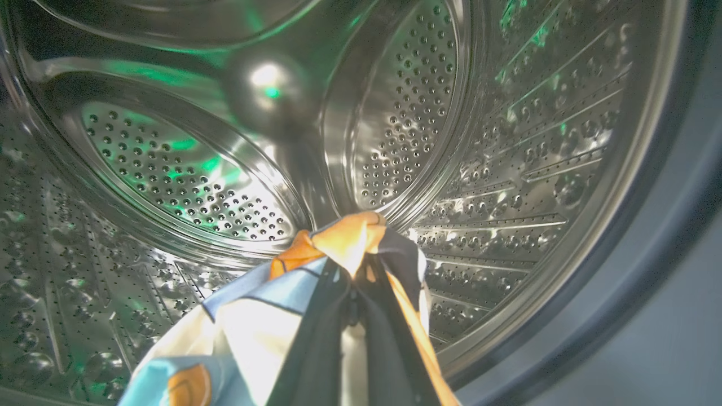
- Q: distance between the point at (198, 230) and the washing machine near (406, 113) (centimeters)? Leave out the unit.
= 31.7
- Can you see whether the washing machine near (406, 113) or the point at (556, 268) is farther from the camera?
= washing machine near (406, 113)
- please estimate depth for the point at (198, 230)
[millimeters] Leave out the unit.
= 374
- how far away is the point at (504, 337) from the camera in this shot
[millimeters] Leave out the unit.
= 151
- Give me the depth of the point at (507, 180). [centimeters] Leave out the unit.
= 29.2
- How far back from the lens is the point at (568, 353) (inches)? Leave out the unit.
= 4.5
